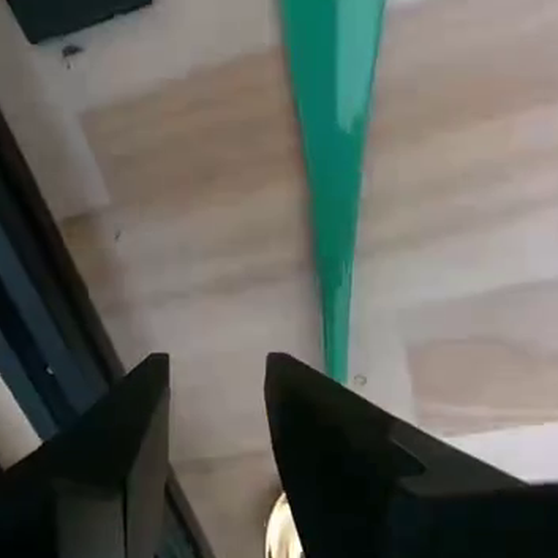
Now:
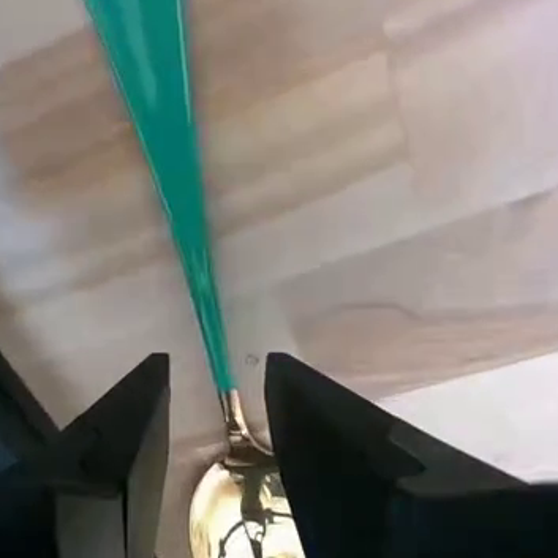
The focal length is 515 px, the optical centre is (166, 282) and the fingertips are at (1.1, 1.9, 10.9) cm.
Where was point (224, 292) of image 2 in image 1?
[352, 311]
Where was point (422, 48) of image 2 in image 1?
out of view
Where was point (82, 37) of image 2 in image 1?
[266, 57]
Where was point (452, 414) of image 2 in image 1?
[539, 454]
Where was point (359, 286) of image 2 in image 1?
[484, 321]
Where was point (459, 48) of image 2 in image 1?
out of view
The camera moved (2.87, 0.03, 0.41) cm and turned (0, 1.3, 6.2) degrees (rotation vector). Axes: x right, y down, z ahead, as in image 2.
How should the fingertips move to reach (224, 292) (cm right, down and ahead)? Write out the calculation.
Match in image 1: (352, 311)
Lens distortion: small
Without the rotation = (352, 311) rotated by (0, -1.3, -6.2) degrees = (341, 291)
Parallax in x = 341 - 224 = 117 px
Pixels from centre = 341 - 166 = 175 px
Depth = (focal length × move right - pixels from centre × move ahead) / parallax = (515 × 2.87 - 175 × 0.41) / 117 = (1478.05 - 71.75) / 117 = 1406.3 / 117 = 12.0 cm
Right of the camera = (x - centre x) × depth / focal length = (224 - 166) × 12.0 / 515 = 1.4 cm
Down from the camera = (y - centre y) × depth / focal length = (292 - 282) × 12.0 / 515 = 0.2 cm
From the fingertips = (right, down, depth) - fingertips = (1.4, 0.2, 12.0) - (1.1, 1.9, 10.9) = (0.3, -1.7, 1.1) cm
Between the fingers? no
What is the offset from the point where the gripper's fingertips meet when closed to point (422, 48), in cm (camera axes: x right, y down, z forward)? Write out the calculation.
Match in image 1: out of view, so can't triangulate
Depth by eye ≈ 9.3 cm
Right of the camera = (x - centre x) × depth / focal length = (422 - 166) × 9.3 / 515 = 4.6 cm
Down from the camera = (y - centre y) × depth / focal length = (48 - 282) × 9.3 / 515 = -4.2 cm
From the fingertips = (right, down, depth) - fingertips = (4.6, -4.2, 9.3) - (1.1, 1.9, 10.9) = (3.5, -6.1, -1.6) cm
Between the fingers? no
